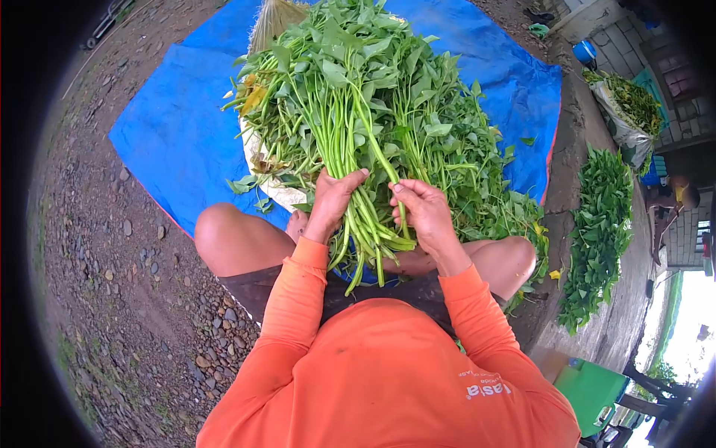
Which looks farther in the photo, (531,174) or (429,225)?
(531,174)

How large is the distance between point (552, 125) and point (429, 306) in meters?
1.32

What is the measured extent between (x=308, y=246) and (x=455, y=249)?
24.5 cm

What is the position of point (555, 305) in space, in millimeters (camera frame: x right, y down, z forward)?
(680, 287, 662)

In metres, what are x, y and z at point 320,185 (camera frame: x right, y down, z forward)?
(-0.110, -0.085, 0.418)

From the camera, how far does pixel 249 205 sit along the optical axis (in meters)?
0.71

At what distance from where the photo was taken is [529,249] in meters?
0.47

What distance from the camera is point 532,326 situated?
0.71 meters

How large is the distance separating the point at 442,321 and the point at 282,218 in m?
0.61

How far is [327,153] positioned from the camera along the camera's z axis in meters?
0.42

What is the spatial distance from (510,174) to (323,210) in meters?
0.91

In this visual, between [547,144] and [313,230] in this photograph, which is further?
[547,144]

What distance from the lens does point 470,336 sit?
0.36m

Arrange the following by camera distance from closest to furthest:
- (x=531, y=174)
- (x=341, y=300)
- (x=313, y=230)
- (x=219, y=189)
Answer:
1. (x=313, y=230)
2. (x=341, y=300)
3. (x=219, y=189)
4. (x=531, y=174)

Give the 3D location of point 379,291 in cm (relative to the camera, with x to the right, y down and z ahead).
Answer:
(0.0, 13.9, 51.7)

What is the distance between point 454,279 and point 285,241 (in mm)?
332

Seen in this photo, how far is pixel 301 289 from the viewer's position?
1.182 feet

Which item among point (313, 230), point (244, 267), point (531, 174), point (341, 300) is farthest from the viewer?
point (531, 174)

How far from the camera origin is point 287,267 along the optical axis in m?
0.37

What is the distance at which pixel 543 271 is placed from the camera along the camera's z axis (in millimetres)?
722

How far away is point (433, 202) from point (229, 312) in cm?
79.1

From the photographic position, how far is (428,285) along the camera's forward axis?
55.6 centimetres

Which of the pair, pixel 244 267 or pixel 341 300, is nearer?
pixel 244 267
